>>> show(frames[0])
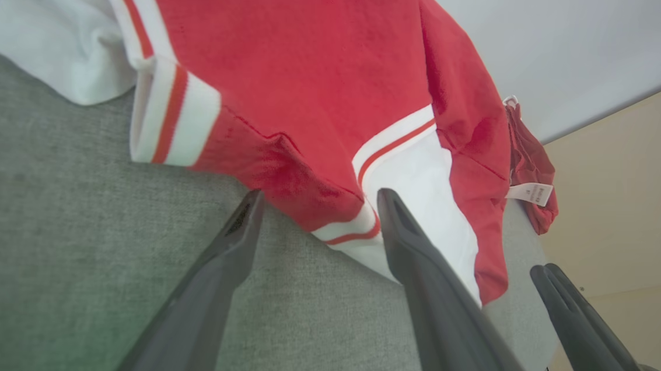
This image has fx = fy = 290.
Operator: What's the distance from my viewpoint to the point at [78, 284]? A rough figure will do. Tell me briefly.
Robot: The camera is 0.08 meters from the point at [78, 284].
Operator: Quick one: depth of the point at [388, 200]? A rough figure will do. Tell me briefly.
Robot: 0.10 meters or so.
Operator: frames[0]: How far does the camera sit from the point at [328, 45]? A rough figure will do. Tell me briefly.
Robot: 0.15 meters.
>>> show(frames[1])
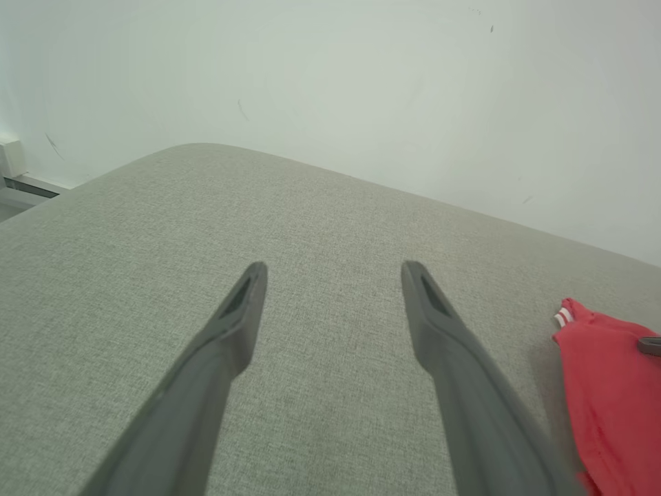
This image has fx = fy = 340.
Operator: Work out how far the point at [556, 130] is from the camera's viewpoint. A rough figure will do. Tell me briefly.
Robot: Estimated at 0.57 meters.
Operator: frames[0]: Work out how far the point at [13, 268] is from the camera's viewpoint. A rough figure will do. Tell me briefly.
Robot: Looks like 0.07 meters.
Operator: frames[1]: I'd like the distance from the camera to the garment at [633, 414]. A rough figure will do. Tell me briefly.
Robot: Its depth is about 0.19 meters.
